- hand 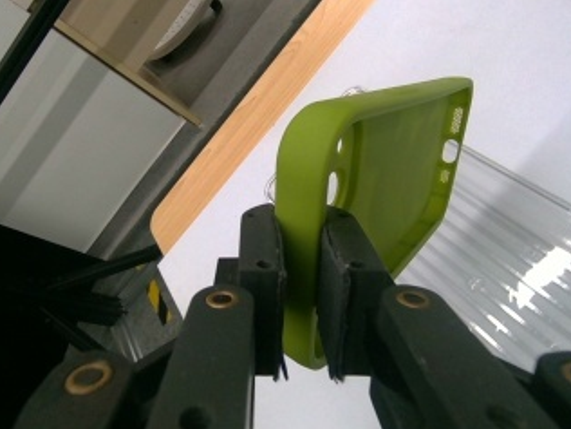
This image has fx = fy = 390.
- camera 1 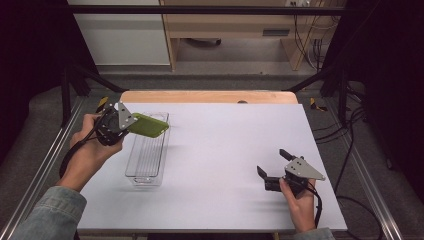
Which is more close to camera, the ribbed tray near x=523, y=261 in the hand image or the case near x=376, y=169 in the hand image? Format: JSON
{"result": "case"}

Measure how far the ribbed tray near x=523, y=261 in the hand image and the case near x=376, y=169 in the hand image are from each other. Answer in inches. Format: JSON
{"result_in": 5.9}

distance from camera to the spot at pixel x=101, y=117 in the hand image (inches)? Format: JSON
{"result_in": 50.0}

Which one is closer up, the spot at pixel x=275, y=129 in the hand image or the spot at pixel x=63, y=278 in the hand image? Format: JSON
{"result": "spot at pixel x=275, y=129 in the hand image"}

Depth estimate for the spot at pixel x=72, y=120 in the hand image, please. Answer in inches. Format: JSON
{"result_in": 48.2}

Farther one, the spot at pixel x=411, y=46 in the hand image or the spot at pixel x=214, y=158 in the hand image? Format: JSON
{"result": "spot at pixel x=214, y=158 in the hand image"}

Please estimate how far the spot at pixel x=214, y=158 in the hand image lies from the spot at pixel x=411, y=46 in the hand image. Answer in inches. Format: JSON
{"result_in": 9.7}

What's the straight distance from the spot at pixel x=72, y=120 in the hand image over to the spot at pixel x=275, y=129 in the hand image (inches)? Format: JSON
{"result_in": 42.9}

